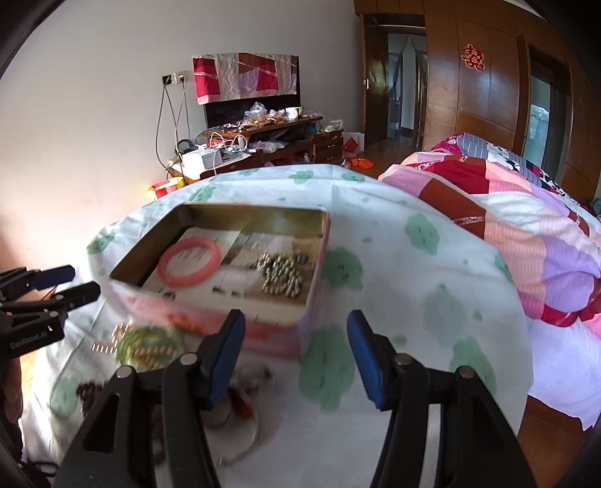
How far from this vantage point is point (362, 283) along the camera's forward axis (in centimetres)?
21.2

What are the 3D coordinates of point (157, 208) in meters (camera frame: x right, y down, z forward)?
(-0.246, -0.085, 0.358)

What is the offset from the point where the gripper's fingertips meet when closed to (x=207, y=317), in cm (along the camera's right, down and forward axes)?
(-6.1, 0.6, 1.8)

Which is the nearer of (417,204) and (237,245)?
(237,245)

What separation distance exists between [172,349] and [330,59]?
9.032 ft

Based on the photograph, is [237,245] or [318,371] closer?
[318,371]

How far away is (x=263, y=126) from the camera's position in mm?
1273

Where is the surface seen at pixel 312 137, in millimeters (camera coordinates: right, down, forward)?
(149, -927, 1634)

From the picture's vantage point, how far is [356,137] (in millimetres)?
2473

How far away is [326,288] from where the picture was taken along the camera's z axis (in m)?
0.213

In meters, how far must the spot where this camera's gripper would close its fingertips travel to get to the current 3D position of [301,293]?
0.079

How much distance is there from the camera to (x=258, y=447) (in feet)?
0.350

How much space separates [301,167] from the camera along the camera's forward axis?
44.0cm

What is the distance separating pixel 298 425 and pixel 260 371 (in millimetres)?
51

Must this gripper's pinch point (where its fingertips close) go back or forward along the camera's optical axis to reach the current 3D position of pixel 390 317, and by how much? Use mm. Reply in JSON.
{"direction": "forward", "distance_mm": 49}

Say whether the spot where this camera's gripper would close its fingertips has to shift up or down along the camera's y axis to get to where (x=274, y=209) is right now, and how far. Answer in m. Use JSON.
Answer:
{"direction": "up", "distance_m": 0.088}

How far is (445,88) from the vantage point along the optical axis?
1.697m

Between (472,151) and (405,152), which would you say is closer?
(472,151)

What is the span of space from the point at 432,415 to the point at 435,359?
0.151ft

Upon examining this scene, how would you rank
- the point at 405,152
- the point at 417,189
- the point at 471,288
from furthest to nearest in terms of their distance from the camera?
the point at 405,152
the point at 417,189
the point at 471,288

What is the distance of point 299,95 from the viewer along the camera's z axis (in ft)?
5.483

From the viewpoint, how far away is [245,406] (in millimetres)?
124

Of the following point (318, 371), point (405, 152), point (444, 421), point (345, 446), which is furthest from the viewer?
point (405, 152)

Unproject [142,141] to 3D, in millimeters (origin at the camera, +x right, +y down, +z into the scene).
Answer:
(-959, -726, 1099)

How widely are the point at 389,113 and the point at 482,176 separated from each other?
3.603 m

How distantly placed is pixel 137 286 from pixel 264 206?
172 millimetres

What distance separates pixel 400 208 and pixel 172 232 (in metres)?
0.312
